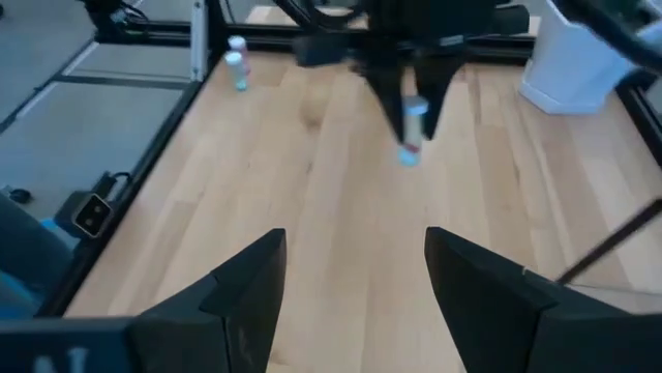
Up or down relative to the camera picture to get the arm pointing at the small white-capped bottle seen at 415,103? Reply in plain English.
Direction: up.
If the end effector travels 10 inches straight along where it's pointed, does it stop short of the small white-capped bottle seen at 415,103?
No.
